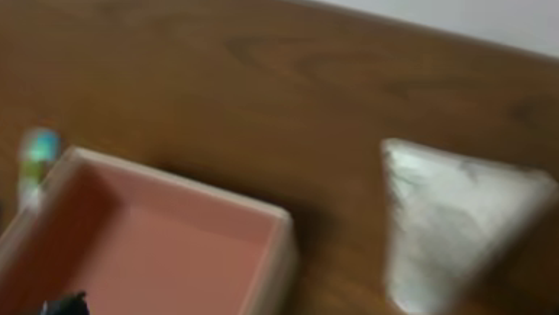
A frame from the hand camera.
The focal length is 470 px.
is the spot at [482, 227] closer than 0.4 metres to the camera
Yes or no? yes
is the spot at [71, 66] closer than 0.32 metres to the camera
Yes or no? no
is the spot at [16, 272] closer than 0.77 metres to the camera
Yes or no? yes
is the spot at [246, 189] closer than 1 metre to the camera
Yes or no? yes
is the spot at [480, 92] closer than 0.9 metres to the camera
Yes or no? yes
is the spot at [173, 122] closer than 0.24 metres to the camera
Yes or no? no
